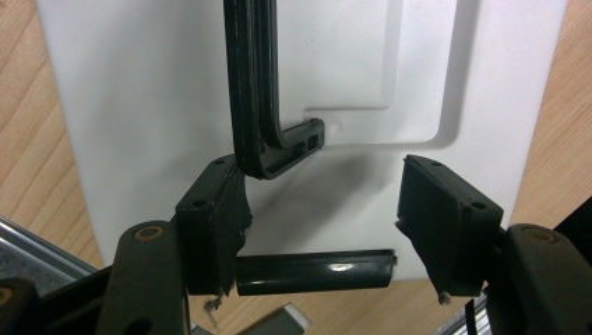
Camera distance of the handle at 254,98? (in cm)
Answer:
6.0
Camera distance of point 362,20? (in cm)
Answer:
10.8
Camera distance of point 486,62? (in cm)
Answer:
11.5
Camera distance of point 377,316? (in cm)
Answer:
17.4
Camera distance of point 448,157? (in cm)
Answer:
12.6
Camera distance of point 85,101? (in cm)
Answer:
10.9
